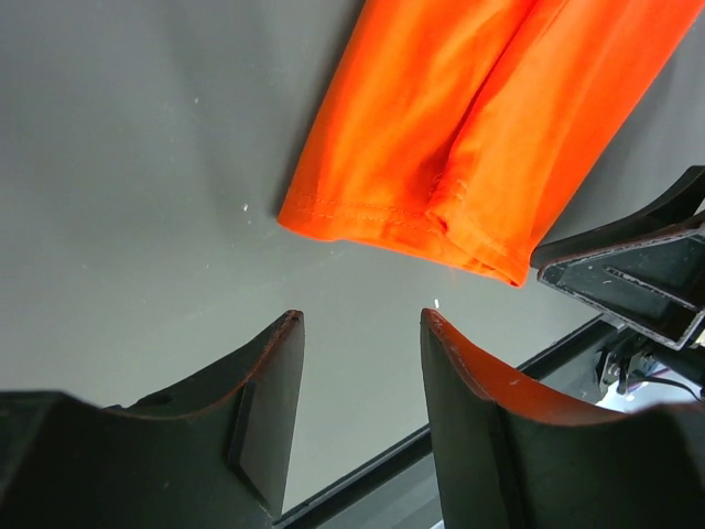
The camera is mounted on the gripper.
[request] Right or left: which way to slide the gripper toward the orange fabric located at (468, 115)?
[reply] Right.
[request] How far forward along the gripper's axis does the orange fabric sit relative to the gripper's fingertips (centimeters)?
[reply] 10.4 cm.
